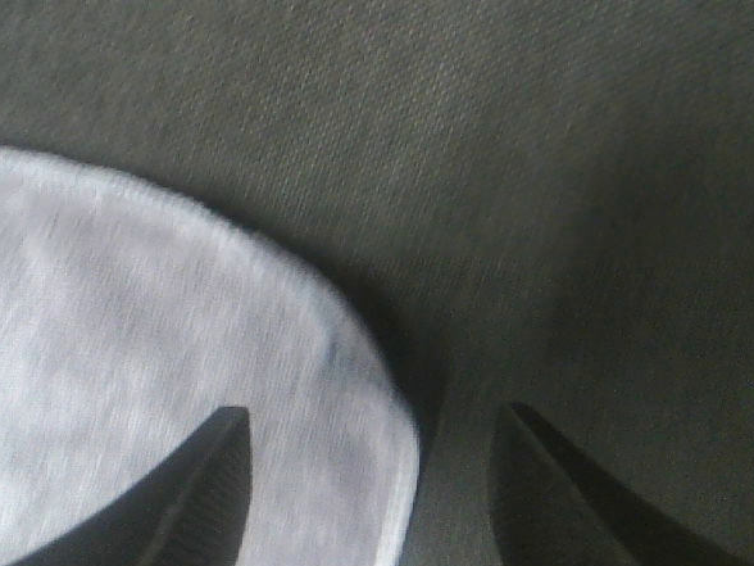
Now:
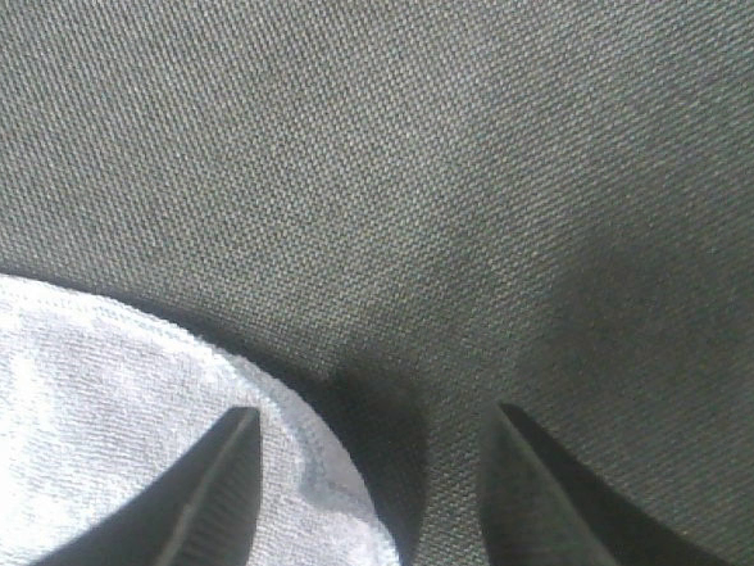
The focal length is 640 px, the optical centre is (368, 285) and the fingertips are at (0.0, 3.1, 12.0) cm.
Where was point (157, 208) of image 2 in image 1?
[167, 77]
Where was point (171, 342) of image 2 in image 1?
[185, 222]
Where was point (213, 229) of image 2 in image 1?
[226, 101]
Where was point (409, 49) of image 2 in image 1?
out of view
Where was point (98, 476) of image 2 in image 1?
[114, 361]
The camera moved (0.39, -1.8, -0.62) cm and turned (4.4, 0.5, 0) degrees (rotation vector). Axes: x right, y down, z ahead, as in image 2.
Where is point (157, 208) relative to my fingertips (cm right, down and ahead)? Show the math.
Same point in image 1: (167, 77)
Lens distortion: small
Corrected for the turn = (167, 77) rotated by (-4.4, -0.5, 0) degrees = (165, 130)
Shift in y = 130 - 208 = -78 px
Pixels from centre = 130 - 285 = -155 px
Depth = (focal length × move down - pixels from centre × move ahead) / shift = (640 × (-1.8) - (-155) × (-0.62)) / (-78) = (-1152 - 96.1) / (-78) = -1248.1 / (-78) = 16.0 cm
Right of the camera = (x - centre x) × depth / focal length = (157 - 368) × 16.0 / 640 = -5.3 cm
Down from the camera = (y - centre y) × depth / focal length = (208 - 285) × 16.0 / 640 = -1.9 cm
From the fingertips = (right, down, depth) - fingertips = (-5.3, -1.9, 16.0) - (0.0, 3.1, 12.0) = (-5.3, -5.0, 4.0) cm
Between the fingers? no
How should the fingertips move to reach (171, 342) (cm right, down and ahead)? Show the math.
Same point in image 1: (185, 222)
Lens distortion: small
Corrected for the turn = (185, 222) rotated by (-4.4, -0.5, 0) degrees = (180, 271)
Shift in y = 271 - 342 = -71 px
Pixels from centre = 271 - 285 = -14 px
Depth = (focal length × move down - pixels from centre × move ahead) / shift = (640 × (-1.8) - (-14) × (-0.62)) / (-71) = (-1152 - 8.68) / (-71) = -1160.68 / (-71) = 16.3 cm
Right of the camera = (x - centre x) × depth / focal length = (171 - 368) × 16.3 / 640 = -5.0 cm
Down from the camera = (y - centre y) × depth / focal length = (342 - 285) × 16.3 / 640 = 1.5 cm
From the fingertips = (right, down, depth) - fingertips = (-5.0, 1.5, 16.3) - (0.0, 3.1, 12.0) = (-5.0, -1.6, 4.3) cm
Between the fingers? no
